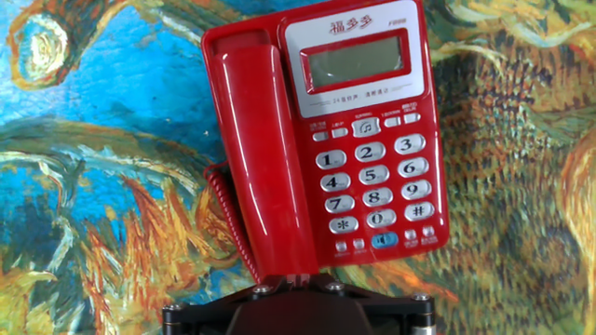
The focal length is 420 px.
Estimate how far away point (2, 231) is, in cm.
38.2
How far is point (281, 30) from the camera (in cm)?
30.0
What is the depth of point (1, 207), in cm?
38.0
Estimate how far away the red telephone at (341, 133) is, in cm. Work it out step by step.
Actual span ~ 15.9 cm
Edges: (226, 153), (436, 118)
Span in pixels = sqrt((436 - 226)**2 + (153 - 118)**2) = 213 px
Distance from the camera = focal length * actual span / span in pixels = 420 * 15.9 / 213 = 31.4 cm
